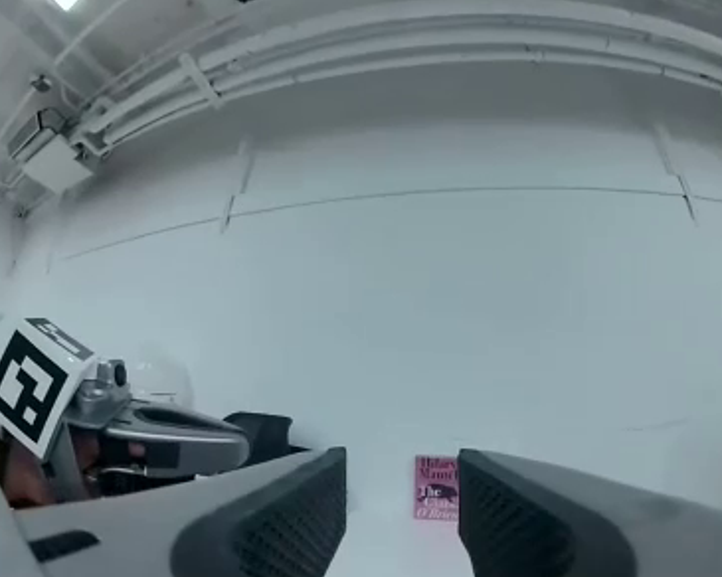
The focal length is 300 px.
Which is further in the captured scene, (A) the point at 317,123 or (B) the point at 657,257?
(A) the point at 317,123

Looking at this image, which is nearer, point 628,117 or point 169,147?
point 628,117

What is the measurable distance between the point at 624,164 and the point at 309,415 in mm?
1943

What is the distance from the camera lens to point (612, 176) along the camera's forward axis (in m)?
1.127

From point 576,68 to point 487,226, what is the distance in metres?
1.470

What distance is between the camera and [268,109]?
202.0 centimetres

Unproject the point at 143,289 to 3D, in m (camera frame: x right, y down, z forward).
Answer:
(-1.427, -0.015, 1.778)

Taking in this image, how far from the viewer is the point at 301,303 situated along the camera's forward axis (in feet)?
4.490

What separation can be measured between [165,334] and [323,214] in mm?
1129

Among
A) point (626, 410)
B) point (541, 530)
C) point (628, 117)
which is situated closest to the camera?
point (541, 530)

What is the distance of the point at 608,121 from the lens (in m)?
1.234

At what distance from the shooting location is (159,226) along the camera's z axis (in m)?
1.934

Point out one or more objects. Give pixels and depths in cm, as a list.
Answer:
- pink book [438,489]: 91.3 cm

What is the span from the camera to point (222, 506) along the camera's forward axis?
0.202 feet

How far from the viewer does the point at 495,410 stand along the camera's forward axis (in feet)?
3.192

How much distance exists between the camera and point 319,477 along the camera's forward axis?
0.092 m

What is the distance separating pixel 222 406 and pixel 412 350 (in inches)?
37.07

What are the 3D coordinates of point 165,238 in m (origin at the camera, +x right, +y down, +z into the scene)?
(-1.316, -0.350, 1.864)
